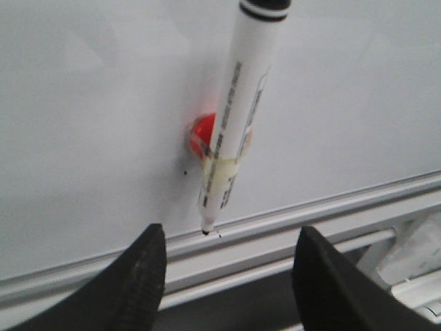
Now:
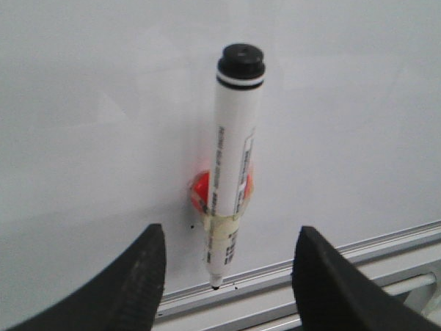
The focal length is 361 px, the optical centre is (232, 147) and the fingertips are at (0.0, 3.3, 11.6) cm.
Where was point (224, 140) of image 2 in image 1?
[240, 77]
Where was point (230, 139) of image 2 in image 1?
[246, 76]
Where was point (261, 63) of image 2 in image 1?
out of view
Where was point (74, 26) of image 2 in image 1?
out of view
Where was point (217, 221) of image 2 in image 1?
[219, 163]
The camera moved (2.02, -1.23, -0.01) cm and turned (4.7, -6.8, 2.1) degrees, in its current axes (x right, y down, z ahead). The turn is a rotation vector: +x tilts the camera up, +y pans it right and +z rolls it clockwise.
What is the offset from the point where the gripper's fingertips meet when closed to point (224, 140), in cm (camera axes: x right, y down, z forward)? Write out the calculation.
In image 1: (240, 77)
Lens distortion: small
Without the rotation = (240, 77) rotated by (-4.7, 6.8, -2.1) degrees = (281, 106)
Disparity in x = 281 - 224 = 57 px
Pixels from centre = 281 - 232 = 49 px
Depth = (focal length * move right - pixels from centre * move ahead) / disparity = (361 * 2.02 - 49 * (-0.01)) / 57 = (729.22 - (-0.49)) / 57 = 729.71 / 57 = 12.8 cm
Right of the camera = (x - centre x) * depth / focal length = (224 - 232) * 12.8 / 361 = -0.3 cm
Down from the camera = (y - centre y) * depth / focal length = (140 - 147) * 12.8 / 361 = -0.2 cm
From the fingertips = (right, down, depth) - fingertips = (-0.3, -0.2, 12.8) - (0.0, 3.3, 11.6) = (-0.3, -3.5, 1.2) cm
Is that point where the fingertips would close? no
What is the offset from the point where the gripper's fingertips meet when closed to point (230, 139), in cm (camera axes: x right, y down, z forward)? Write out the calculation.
In image 1: (246, 76)
Lens distortion: small
Without the rotation = (246, 76) rotated by (-4.7, 6.8, -2.1) degrees = (287, 104)
Disparity in x = 287 - 230 = 57 px
Pixels from centre = 287 - 232 = 55 px
Depth = (focal length * move right - pixels from centre * move ahead) / disparity = (361 * 2.02 - 55 * (-0.01)) / 57 = (729.22 - (-0.55)) / 57 = 729.77 / 57 = 12.8 cm
Right of the camera = (x - centre x) * depth / focal length = (230 - 232) * 12.8 / 361 = -0.1 cm
Down from the camera = (y - centre y) * depth / focal length = (139 - 147) * 12.8 / 361 = -0.3 cm
From the fingertips = (right, down, depth) - fingertips = (-0.1, -0.3, 12.8) - (0.0, 3.3, 11.6) = (-0.1, -3.6, 1.2) cm
Is that point where the fingertips would close? no
